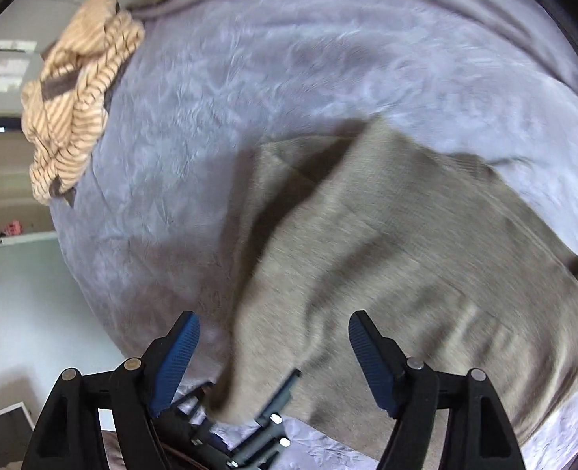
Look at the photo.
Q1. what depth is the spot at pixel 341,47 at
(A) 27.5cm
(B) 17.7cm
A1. (B)

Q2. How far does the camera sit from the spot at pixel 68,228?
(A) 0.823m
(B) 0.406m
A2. (B)

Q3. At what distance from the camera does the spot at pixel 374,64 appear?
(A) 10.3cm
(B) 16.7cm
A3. (B)

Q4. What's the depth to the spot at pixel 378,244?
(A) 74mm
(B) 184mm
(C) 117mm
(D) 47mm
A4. (B)

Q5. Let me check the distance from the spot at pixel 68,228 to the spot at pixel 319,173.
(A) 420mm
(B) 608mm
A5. (B)

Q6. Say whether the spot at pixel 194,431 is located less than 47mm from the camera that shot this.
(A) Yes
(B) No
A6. (B)

